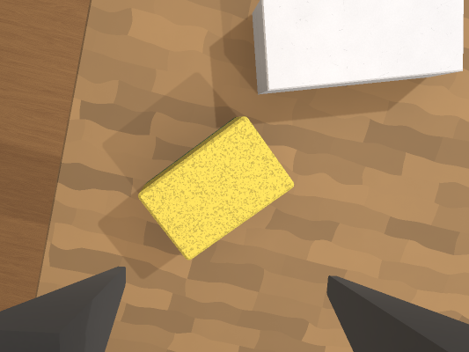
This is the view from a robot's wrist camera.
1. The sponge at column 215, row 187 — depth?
22.8 centimeters
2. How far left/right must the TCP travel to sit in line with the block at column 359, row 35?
right 9.1 centimeters
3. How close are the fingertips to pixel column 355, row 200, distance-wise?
19.3 centimeters
